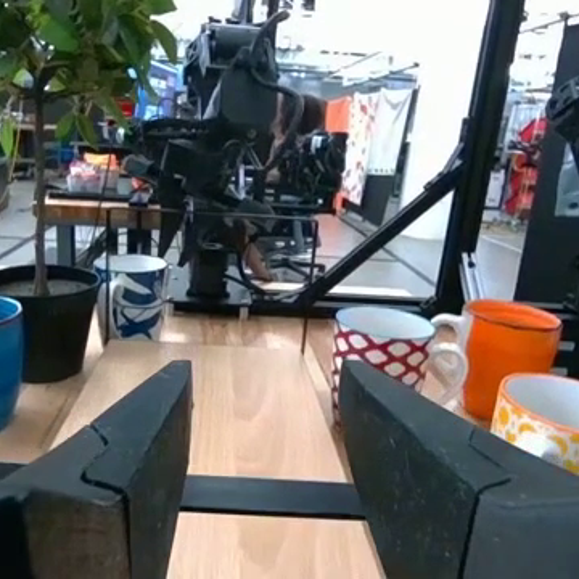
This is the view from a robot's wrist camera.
- State whether the orange-rimmed mug at 552,425 appears left or right of the gripper.
- right
- Estimate the vertical offset, in the gripper's frame, from the end-effector axis to the orange-rimmed mug at 552,425. (in cm) A rough figure will do.
- down by 11 cm
- how much further forward from the fingertips to the orange-rimmed mug at 552,425
(in cm) A rough figure will do.
- approx. 15 cm
